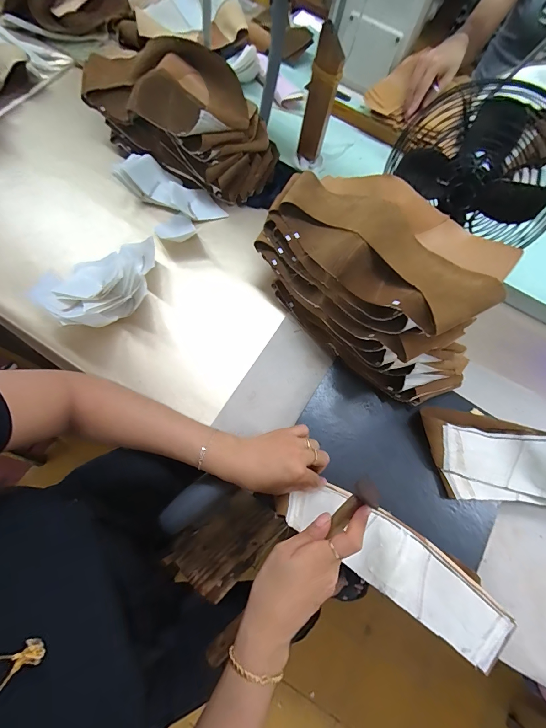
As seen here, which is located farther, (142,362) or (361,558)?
(142,362)

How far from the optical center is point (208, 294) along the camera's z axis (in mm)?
578

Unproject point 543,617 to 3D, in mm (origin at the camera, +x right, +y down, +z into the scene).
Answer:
(354, 332, 428)

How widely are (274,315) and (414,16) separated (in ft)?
2.065

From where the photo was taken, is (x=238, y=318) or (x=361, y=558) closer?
(x=361, y=558)

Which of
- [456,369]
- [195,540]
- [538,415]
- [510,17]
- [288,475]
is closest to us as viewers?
[288,475]

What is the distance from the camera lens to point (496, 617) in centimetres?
40.7

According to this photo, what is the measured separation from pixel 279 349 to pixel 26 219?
0.506 m

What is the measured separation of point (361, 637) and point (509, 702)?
428 millimetres

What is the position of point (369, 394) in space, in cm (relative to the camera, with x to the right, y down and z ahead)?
(15.1, 4.8, 51.4)

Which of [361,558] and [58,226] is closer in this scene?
[361,558]

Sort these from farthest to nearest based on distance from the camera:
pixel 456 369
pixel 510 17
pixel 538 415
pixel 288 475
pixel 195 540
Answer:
pixel 510 17
pixel 195 540
pixel 538 415
pixel 456 369
pixel 288 475

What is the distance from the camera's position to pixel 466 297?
0.351 metres

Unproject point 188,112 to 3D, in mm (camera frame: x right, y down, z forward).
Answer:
(-148, -442, 575)

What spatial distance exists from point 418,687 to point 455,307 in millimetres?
1208

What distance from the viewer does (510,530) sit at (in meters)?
0.474

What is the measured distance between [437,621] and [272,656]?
235mm

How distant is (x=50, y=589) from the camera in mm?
284

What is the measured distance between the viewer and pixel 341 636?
3.322 ft

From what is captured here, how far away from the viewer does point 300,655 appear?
982 mm

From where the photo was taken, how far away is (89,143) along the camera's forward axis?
0.649m

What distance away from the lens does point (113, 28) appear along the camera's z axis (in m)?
0.727

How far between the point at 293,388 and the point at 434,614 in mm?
337
